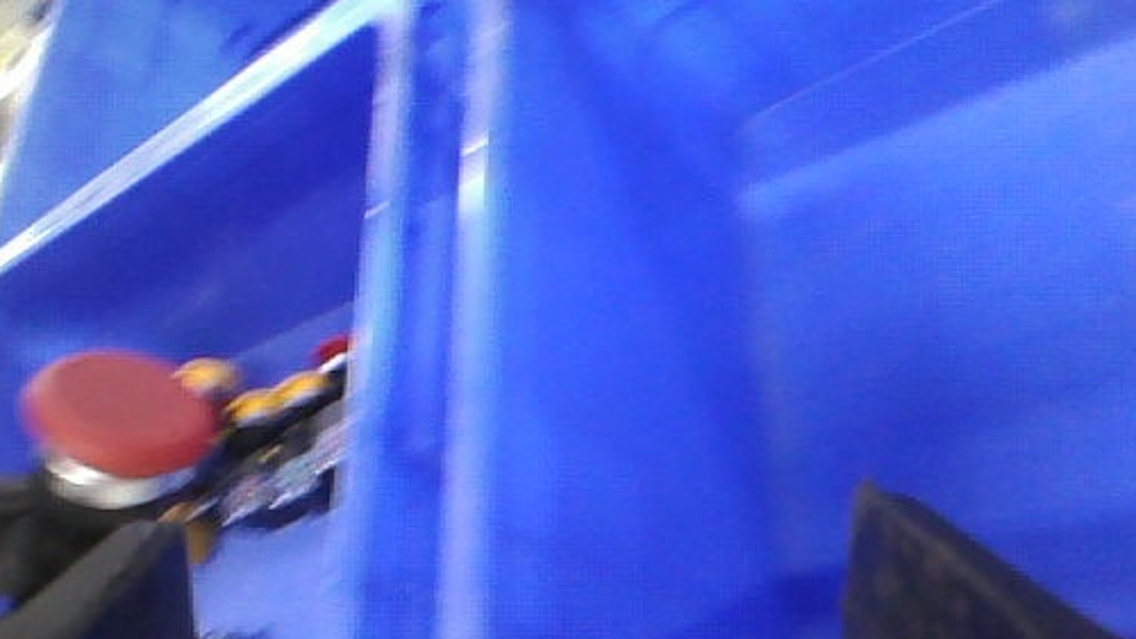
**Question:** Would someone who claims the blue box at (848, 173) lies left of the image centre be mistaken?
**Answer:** yes

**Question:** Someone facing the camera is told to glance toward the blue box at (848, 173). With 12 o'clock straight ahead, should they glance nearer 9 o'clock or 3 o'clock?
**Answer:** 9 o'clock

